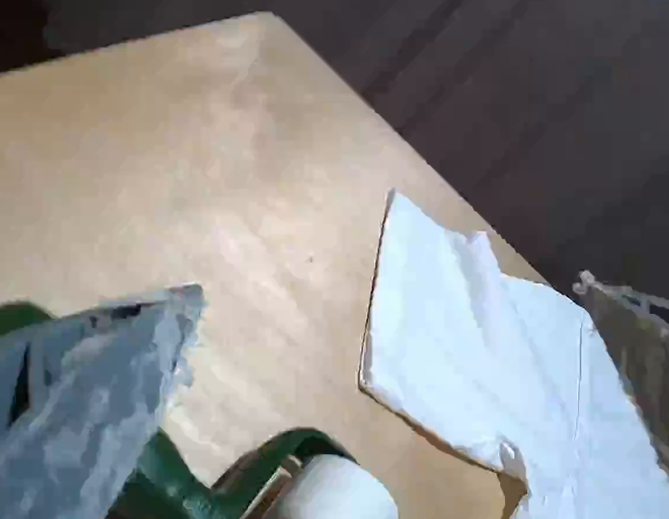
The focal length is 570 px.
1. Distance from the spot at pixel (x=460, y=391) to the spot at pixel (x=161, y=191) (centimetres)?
19.8 cm
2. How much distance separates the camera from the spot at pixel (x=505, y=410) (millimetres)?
348 mm
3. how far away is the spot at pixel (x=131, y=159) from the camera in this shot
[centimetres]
28.5 cm
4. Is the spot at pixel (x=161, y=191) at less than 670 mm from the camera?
Yes
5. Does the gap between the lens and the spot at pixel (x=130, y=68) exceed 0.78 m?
No
